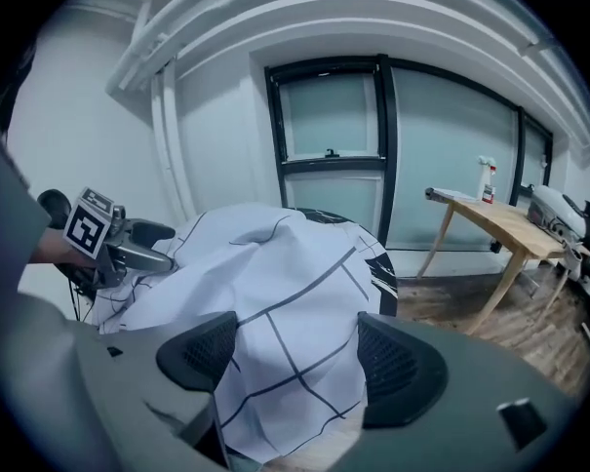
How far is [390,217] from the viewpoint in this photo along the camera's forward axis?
1098mm

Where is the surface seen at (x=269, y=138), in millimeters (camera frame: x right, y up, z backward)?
(-190, 731, -987)

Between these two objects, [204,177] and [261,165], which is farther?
[204,177]

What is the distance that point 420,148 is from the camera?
825 mm

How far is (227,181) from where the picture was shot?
1049mm

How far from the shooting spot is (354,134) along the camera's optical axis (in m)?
0.959

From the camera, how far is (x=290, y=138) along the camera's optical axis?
1095 millimetres

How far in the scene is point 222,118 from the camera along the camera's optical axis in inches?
32.27

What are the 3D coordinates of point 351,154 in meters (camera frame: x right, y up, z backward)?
(0.445, 0.647, -1.041)

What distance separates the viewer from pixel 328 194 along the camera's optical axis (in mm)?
1232

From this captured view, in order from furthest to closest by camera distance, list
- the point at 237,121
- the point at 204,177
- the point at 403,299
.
1. the point at 204,177
2. the point at 403,299
3. the point at 237,121

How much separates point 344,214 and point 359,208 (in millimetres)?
139

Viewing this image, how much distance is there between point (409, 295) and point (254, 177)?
150.1 cm

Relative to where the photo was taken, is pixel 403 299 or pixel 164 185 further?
pixel 164 185

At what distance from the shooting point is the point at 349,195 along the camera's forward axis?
118.9cm

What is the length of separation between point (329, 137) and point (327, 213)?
0.836 m

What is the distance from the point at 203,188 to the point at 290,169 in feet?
2.517
